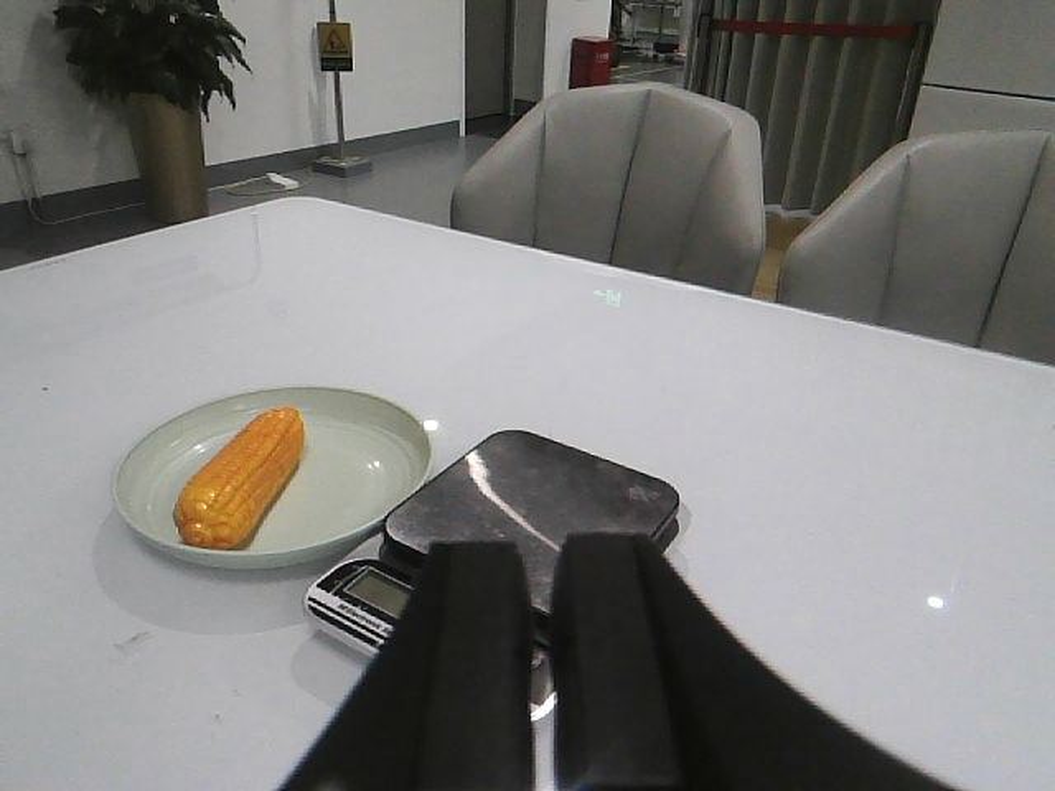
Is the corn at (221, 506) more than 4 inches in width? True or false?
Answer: false
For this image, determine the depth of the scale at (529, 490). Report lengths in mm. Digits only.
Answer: 489
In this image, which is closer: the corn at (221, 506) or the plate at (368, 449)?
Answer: corn
